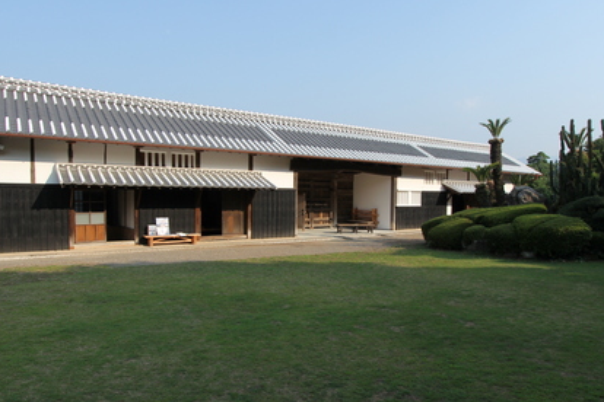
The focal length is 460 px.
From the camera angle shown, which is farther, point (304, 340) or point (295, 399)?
point (304, 340)

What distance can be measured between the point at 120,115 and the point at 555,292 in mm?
14972

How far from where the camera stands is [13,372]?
4.07 meters

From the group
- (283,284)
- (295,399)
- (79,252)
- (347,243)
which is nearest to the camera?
(295,399)

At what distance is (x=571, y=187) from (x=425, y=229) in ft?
16.1

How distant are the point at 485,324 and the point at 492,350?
1.06 metres

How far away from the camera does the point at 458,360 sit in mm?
4386

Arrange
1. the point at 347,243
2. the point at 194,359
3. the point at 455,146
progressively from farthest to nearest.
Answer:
the point at 455,146 > the point at 347,243 > the point at 194,359

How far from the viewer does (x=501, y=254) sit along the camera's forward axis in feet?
43.2

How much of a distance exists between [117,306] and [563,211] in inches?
509

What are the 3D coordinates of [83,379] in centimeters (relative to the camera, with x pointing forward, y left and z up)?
(393, 188, -155)

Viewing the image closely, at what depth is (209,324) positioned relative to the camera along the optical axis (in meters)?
5.69

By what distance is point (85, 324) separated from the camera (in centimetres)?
567

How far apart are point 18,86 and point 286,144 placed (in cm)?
1016

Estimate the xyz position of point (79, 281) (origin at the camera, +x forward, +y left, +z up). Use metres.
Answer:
(8.70, 4.23, -1.55)

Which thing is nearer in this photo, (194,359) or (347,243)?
(194,359)

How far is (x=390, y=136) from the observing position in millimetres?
28059

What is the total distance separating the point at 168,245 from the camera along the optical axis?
1592 centimetres

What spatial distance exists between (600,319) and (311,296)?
3.99m

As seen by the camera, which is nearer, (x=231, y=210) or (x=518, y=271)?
(x=518, y=271)

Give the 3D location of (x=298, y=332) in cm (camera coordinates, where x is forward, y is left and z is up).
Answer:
(531, 4, -153)

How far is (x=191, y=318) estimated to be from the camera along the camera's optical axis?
5.97 meters

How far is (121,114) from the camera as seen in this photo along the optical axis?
17.1 meters
